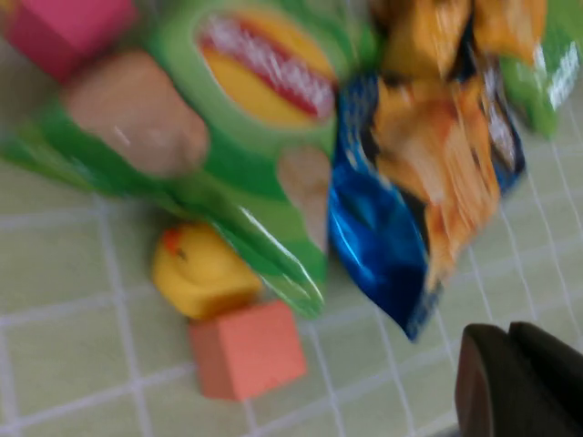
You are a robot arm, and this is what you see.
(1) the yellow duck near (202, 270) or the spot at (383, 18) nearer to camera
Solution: The yellow duck near (202, 270), by the look of it.
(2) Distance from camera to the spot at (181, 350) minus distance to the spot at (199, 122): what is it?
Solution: I'd say 0.050 meters.
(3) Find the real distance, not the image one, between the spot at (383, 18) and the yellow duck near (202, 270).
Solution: Close to 0.200 meters.
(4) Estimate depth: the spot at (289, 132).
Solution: The depth is 0.228 meters.
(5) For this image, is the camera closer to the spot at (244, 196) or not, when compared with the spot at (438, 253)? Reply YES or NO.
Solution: YES.
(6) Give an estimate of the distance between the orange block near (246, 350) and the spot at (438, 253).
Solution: Approximately 0.103 meters.
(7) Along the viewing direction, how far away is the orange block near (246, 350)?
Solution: About 0.237 meters.
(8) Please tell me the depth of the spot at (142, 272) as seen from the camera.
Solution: It's roughly 0.257 meters from the lens.
